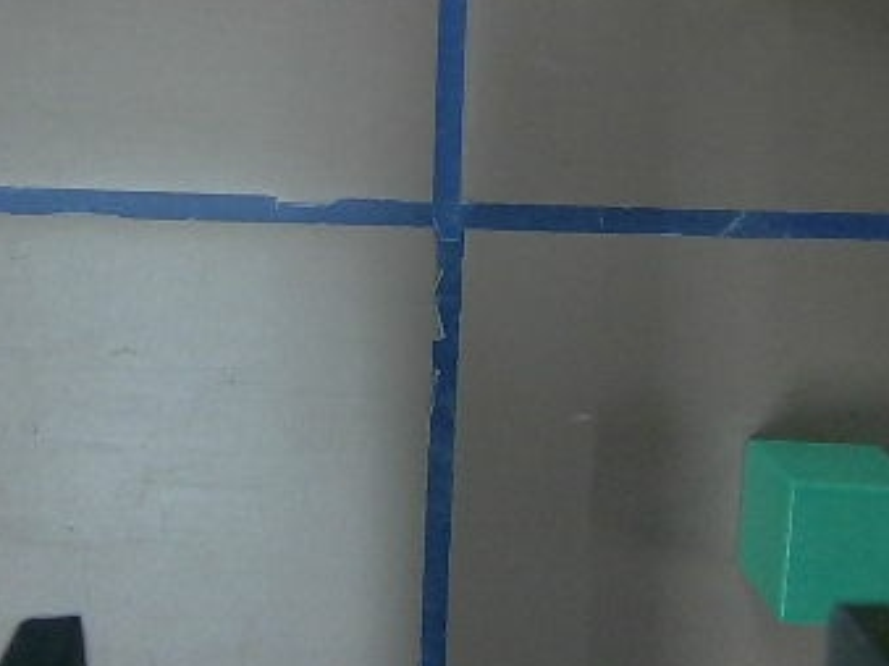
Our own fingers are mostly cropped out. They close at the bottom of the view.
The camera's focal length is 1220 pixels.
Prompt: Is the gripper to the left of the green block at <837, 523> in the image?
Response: Yes.

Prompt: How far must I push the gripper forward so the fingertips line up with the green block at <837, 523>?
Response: To be level with the green block at <837, 523>, the gripper must still advance 23.6 cm.

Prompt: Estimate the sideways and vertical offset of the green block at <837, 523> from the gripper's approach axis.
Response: To line the gripper up with the green block at <837, 523> in its own frame, it should move 14.6 cm to the right and 7.6 cm down.

